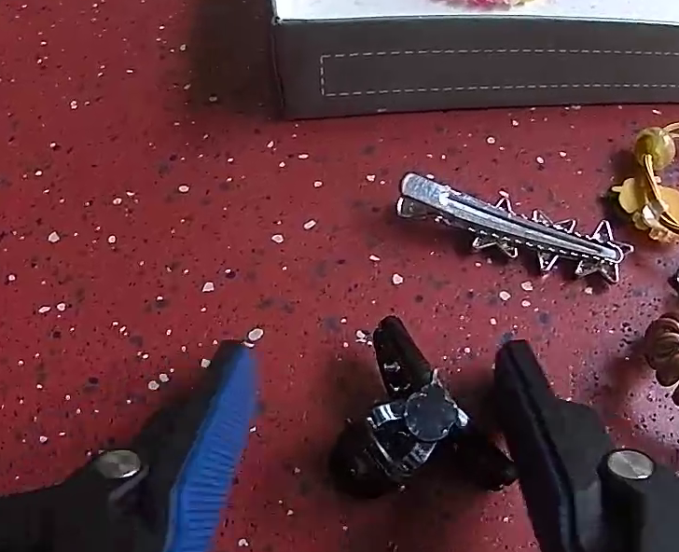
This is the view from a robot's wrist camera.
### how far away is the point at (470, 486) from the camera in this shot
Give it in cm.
Roughly 11.7 cm from the viewpoint.

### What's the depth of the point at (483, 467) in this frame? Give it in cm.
About 11.4 cm.

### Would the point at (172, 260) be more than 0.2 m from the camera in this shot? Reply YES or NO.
NO

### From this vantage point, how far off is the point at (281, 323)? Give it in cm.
I'd estimate 14.1 cm.

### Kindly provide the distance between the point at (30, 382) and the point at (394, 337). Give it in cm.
About 9.5 cm, straight-line.

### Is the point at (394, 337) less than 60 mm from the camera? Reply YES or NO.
NO

